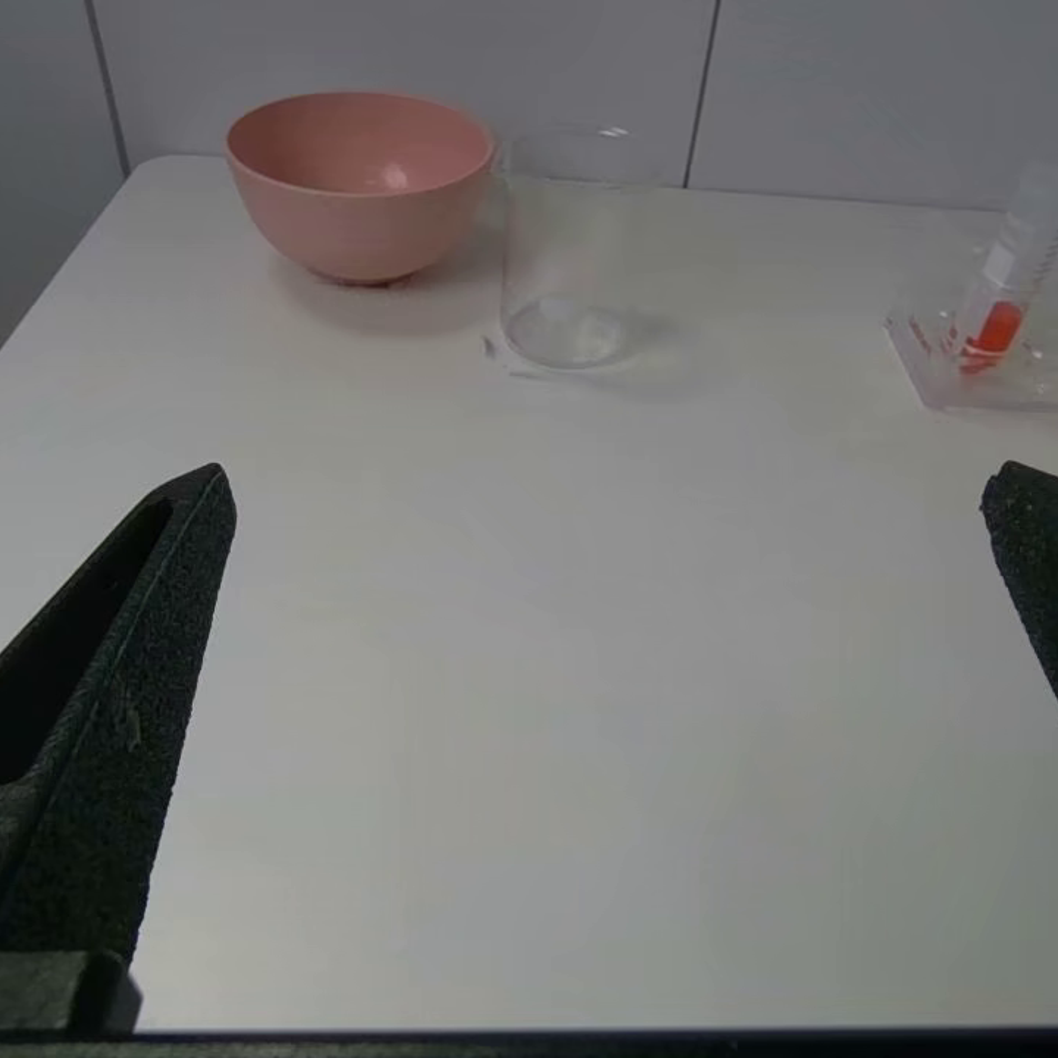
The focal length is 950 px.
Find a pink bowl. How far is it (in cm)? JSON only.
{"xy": [356, 163], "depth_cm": 58.6}
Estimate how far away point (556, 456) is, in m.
0.452
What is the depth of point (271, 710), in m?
0.343
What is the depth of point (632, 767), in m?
0.336
